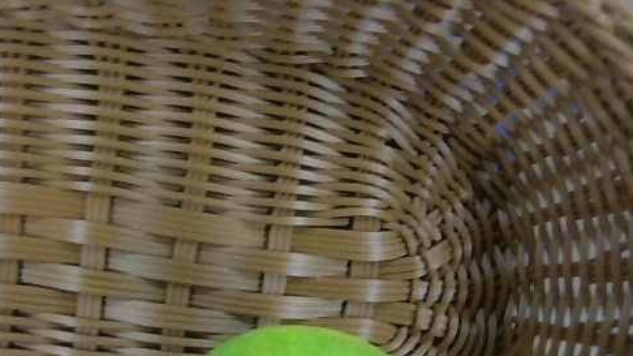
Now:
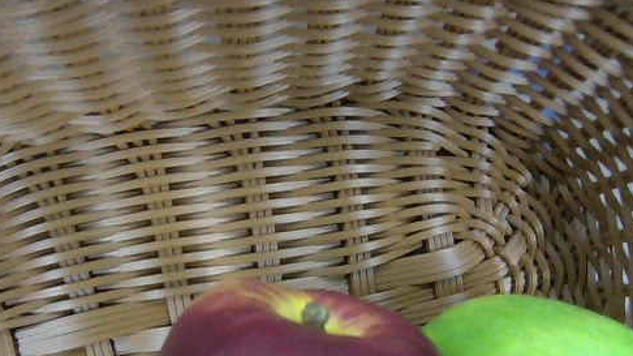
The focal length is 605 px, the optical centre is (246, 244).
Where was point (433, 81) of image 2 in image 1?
[398, 70]
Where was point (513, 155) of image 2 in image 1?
[461, 169]
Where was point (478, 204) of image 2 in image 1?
[414, 201]
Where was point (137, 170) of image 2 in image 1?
[99, 68]
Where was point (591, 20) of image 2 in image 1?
[548, 32]
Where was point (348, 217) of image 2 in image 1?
[284, 172]
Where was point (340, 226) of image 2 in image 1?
[274, 178]
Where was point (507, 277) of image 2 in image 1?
[423, 280]
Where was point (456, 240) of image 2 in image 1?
[382, 228]
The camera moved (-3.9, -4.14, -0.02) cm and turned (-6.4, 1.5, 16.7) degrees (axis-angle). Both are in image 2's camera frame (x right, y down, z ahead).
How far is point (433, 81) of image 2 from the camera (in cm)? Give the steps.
Same point in image 1: (398, 70)
Lens distortion: small
With the camera's turn undone = (398, 70) rotated by (6.4, -1.5, -16.7) degrees = (319, -40)
Disparity in y = -40 - 81 = -121 px
Pixels from centre = -40 - 244 = -284 px
Depth = (focal length × move down - pixels from centre × move ahead) / disparity = (605 × (-4.14) - (-284) × (-0.02)) / (-121) = (-2504.7 - 5.68) / (-121) = -2510.38 / (-121) = 20.7 cm
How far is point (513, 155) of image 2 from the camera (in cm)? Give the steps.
Same point in image 1: (461, 169)
Lens distortion: small
With the camera's turn undone = (461, 169) rotated by (6.4, -1.5, -16.7) degrees = (408, 43)
Disparity in y = 43 - 155 = -112 px
Pixels from centre = 43 - 244 = -201 px
Depth = (focal length × move down - pixels from centre × move ahead) / disparity = (605 × (-4.14) - (-201) × (-0.02)) / (-112) = (-2504.7 - 4.02) / (-112) = -2508.72 / (-112) = 22.4 cm
